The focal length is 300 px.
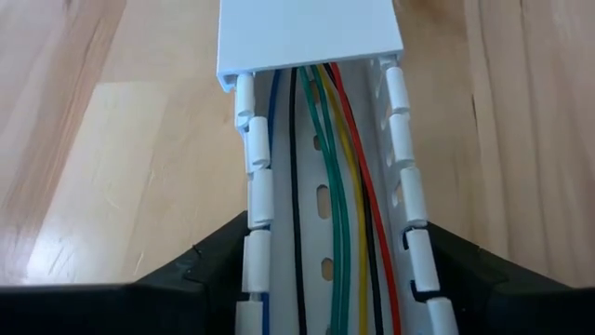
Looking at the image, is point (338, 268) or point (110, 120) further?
point (110, 120)

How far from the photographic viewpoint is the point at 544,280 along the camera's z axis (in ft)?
0.196

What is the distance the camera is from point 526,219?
0.381ft

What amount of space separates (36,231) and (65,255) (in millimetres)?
21

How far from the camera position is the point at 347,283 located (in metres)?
0.107

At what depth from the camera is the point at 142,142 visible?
148 mm

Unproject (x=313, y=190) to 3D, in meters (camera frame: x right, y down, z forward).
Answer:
(0.005, 0.008, 0.121)

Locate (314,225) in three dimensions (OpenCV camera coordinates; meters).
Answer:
(0.006, 0.021, 0.117)

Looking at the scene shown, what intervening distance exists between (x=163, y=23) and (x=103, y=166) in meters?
0.088

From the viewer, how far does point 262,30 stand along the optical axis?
0.095 metres

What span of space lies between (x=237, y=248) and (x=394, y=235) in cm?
5.0

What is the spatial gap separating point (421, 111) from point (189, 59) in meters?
0.123

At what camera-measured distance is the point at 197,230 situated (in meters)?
0.130

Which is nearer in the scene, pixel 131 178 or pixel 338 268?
pixel 338 268

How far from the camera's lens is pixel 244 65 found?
0.303 ft

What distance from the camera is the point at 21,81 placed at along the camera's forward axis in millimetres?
166

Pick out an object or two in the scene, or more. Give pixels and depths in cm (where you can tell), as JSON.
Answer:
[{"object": "cables", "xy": [339, 186]}, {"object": "channel", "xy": [322, 201], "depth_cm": 12.0}]

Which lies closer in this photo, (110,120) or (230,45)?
(230,45)
